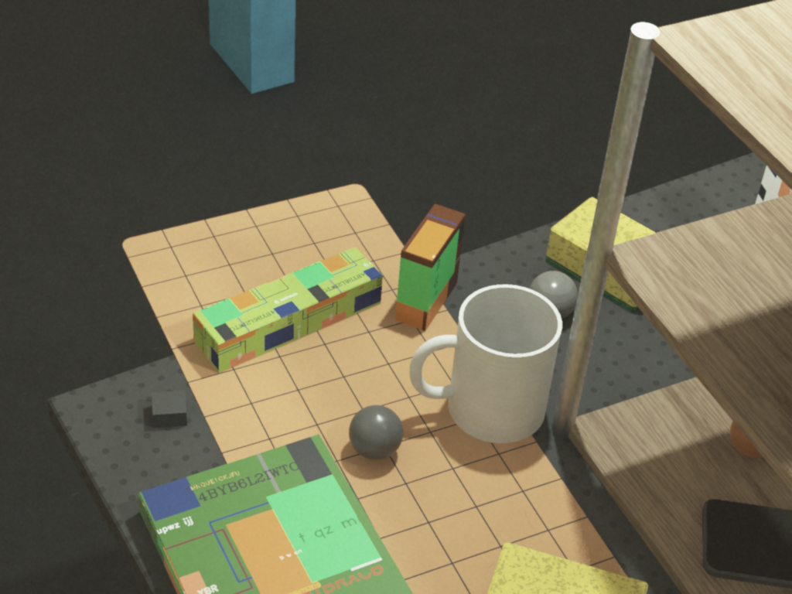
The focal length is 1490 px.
[request] Estimate the distance from the camera to point (511, 544). I need it in centimetres. Answer in a sentence.
[reply] I'd estimate 108.2 centimeters.
[request] Is the ball at (557, 291) in excess of 310 centimeters from the lens?
[reply] No.
[request] distance from camera to the box at (429, 267) in centimetres? Answer in a sentence.
[reply] The box at (429, 267) sits about 122.5 centimeters away.
[request] Is the distance from the camera to point (365, 281) smaller than the distance from the camera to point (247, 137)?
[reply] Yes.
[request] Which is at a greater distance from the camera, the mug at (493, 378) or point (722, 141)? Answer in a sentence.
[reply] Point (722, 141) is farther.
[request] Can you tell if point (169, 503) is more than 200 centimeters away from the camera?
[reply] No.
